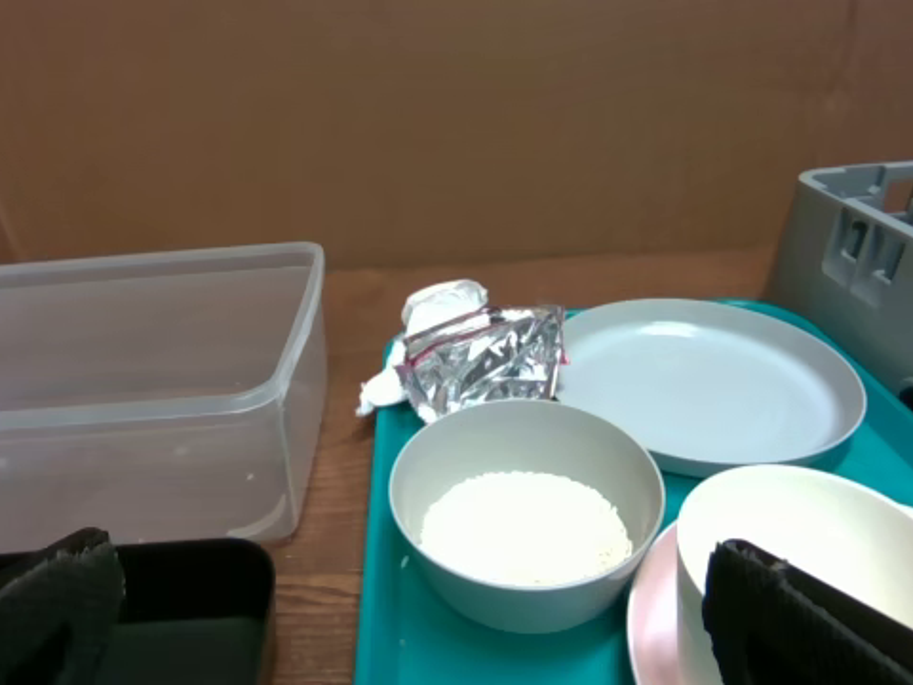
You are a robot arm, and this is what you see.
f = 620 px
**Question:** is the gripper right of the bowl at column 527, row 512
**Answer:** no

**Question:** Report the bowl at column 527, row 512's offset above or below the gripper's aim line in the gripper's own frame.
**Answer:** down: 13.7 centimeters

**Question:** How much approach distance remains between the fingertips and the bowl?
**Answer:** 16.7 centimeters

